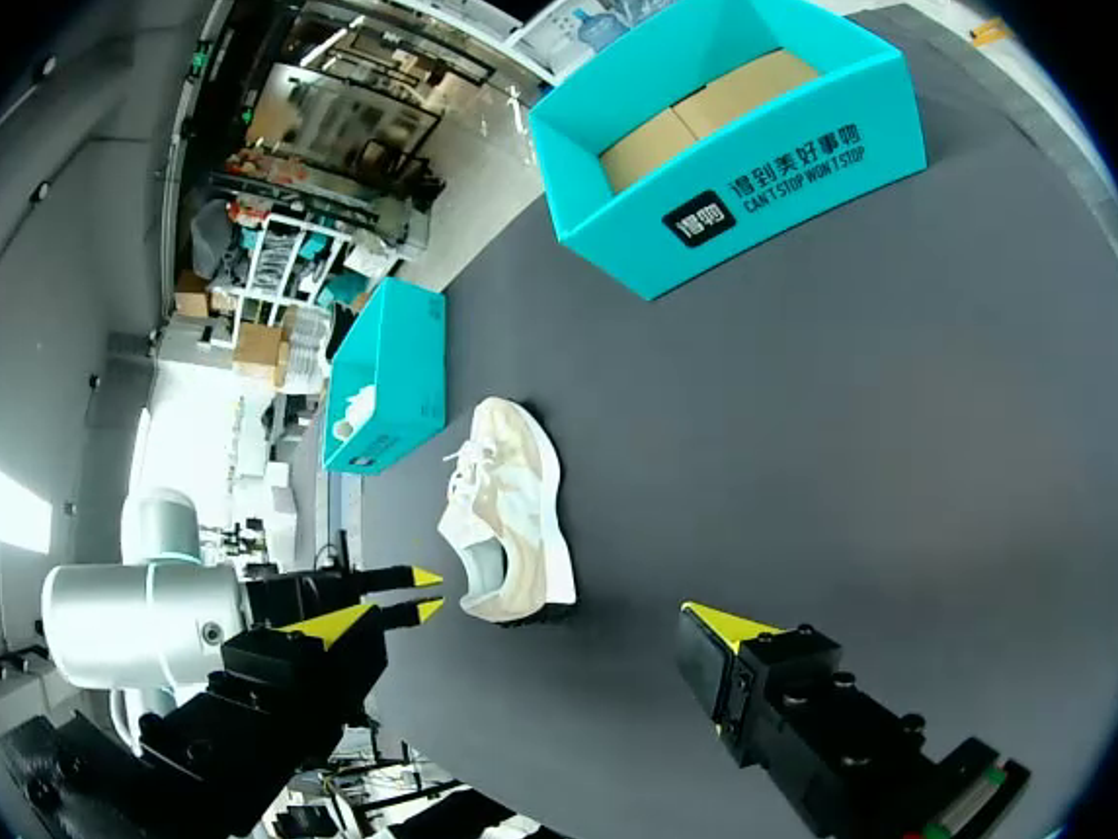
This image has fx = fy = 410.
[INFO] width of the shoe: 13 centimetres
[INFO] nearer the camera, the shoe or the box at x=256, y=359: The shoe
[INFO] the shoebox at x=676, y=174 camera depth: 25 centimetres
